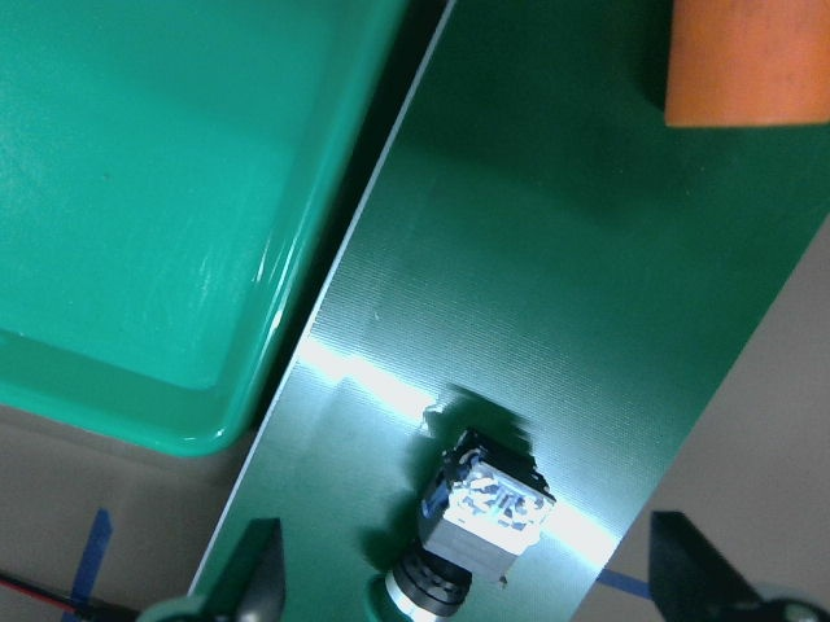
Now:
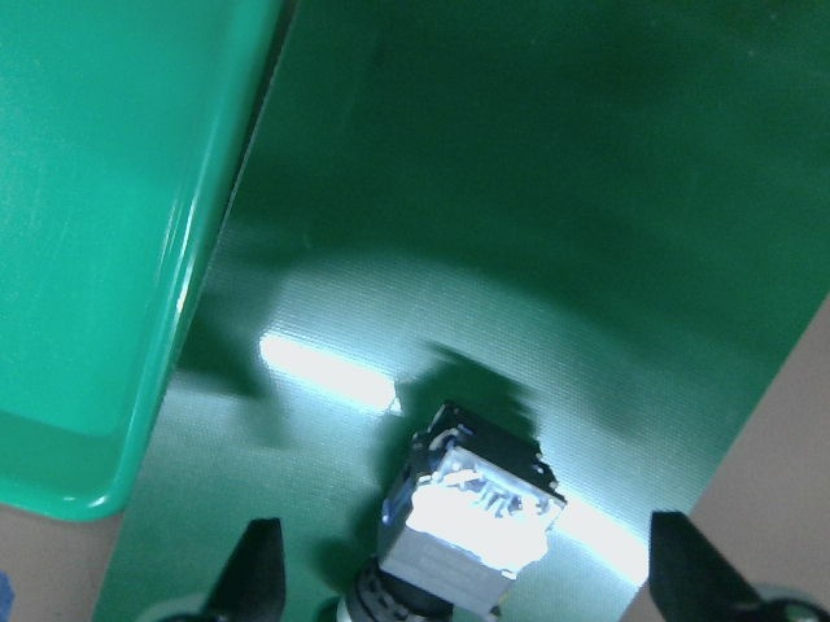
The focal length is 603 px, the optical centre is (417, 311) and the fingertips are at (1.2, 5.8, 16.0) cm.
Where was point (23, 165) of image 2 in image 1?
[163, 164]
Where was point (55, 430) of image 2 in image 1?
[163, 384]
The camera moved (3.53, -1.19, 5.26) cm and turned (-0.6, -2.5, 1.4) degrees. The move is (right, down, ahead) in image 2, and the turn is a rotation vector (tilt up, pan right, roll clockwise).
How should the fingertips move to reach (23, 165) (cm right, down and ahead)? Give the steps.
Match in image 1: (163, 164)
Lens distortion: small
Corrected for the turn = (163, 164) rotated by (0.6, 2.5, -1.4) degrees = (189, 166)
Shift in x = 189 − 23 = 166 px
Pixels from centre = 189 − 417 = -228 px
Depth = (focal length × move right − pixels from centre × move ahead) / shift = (603 × 3.53 − (-228) × 5.26) / 166 = (2128.59 − (-1199.28)) / 166 = 3327.87 / 166 = 20.0 cm
Right of the camera = (x − centre x) × depth / focal length = (23 − 417) × 20.0 / 603 = -13.1 cm
Down from the camera = (y − centre y) × depth / focal length = (165 − 311) × 20.0 / 603 = -4.8 cm
From the fingertips = (right, down, depth) − fingertips = (-13.1, -4.8, 20.0) − (1.2, 5.8, 16.0) = (-14.3, -10.6, 4.0) cm
Between the fingers? no
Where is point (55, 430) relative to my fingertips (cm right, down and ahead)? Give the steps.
Match in image 1: (163, 384)
Lens distortion: small
Corrected for the turn = (163, 384) rotated by (0.6, 2.5, -1.4) degrees = (195, 382)
Shift in x = 195 − 55 = 140 px
Pixels from centre = 195 − 417 = -222 px
Depth = (focal length × move right − pixels from centre × move ahead) / shift = (603 × 3.53 − (-222) × 5.26) / 140 = (2128.59 − (-1167.72)) / 140 = 3296.31 / 140 = 23.5 cm
Right of the camera = (x − centre x) × depth / focal length = (55 − 417) × 23.5 / 603 = -14.1 cm
Down from the camera = (y − centre y) × depth / focal length = (430 − 311) × 23.5 / 603 = 4.6 cm
From the fingertips = (right, down, depth) − fingertips = (-14.1, 4.6, 23.5) − (1.2, 5.8, 16.0) = (-15.3, -1.2, 7.5) cm
Between the fingers? no
